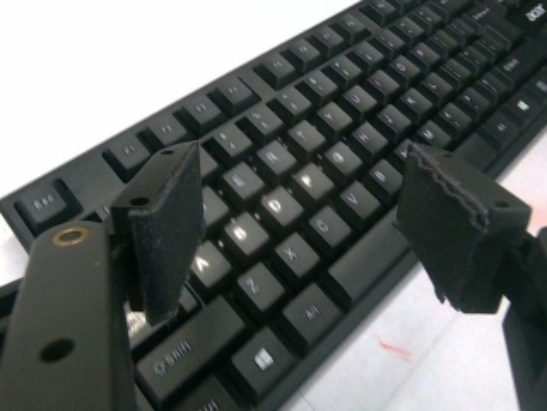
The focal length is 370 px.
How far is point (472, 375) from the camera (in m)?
0.148
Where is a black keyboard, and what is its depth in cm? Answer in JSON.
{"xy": [452, 74], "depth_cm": 20.2}
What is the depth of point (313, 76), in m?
0.188
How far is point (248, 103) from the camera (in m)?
0.178
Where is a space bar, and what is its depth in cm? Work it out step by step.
Pixel: (378, 250)
Edges: (356, 244), (384, 272)
Size in the image = sqrt((384 - 356)^2 + (272 - 244)^2) = 40 px
Actual size: about 1.5 cm
Depth = focal length * actual size / size in the image = 370 * 1.5 / 40 = 13.9 cm
